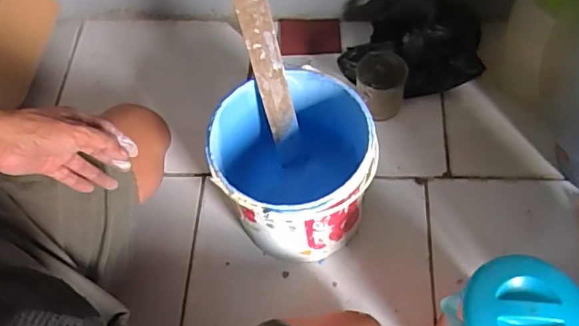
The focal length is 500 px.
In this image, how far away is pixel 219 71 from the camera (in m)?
0.75

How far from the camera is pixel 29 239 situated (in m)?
0.47

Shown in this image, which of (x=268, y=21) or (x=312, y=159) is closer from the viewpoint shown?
(x=268, y=21)

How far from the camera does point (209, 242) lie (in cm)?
67.8

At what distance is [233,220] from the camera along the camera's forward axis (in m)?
0.69

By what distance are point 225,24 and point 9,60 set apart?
12.50 inches

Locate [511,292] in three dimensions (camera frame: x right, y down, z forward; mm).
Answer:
(195, 114, 425)

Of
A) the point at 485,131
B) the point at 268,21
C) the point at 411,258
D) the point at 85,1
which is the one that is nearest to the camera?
the point at 268,21

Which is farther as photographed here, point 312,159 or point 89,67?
point 89,67

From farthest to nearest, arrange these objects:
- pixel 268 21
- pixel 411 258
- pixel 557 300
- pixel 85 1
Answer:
1. pixel 85 1
2. pixel 411 258
3. pixel 268 21
4. pixel 557 300

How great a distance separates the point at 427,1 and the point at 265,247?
0.42 meters

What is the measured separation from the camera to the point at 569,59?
24.74 inches

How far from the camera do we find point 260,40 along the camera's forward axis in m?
0.54

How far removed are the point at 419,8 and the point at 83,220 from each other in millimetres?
529

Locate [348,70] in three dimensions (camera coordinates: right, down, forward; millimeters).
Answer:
(88, -136, 735)

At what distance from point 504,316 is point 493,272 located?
41 millimetres

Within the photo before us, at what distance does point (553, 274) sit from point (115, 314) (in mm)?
404

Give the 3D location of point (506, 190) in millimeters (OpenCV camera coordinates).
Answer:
(301, 37, 673)

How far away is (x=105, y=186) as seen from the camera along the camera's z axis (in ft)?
1.79

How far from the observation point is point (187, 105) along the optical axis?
75.6 cm

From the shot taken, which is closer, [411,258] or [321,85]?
[321,85]

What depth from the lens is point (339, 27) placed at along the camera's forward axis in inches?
32.37

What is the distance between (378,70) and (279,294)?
13.75 inches
